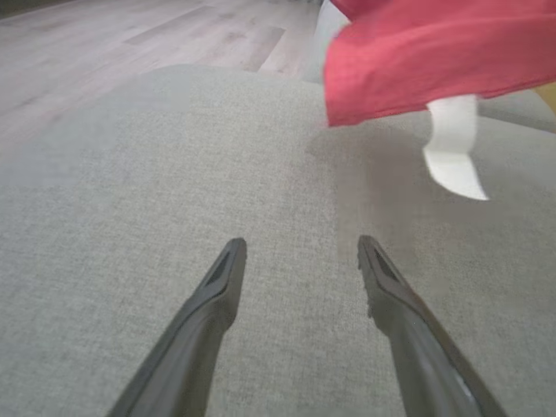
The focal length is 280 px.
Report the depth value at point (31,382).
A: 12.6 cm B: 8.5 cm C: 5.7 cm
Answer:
A
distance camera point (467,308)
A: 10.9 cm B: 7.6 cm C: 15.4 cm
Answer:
C
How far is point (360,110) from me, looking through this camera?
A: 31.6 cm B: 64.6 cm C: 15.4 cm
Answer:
C
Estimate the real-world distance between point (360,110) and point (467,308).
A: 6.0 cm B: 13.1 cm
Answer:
B
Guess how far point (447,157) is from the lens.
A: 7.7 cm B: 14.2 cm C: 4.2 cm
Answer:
B
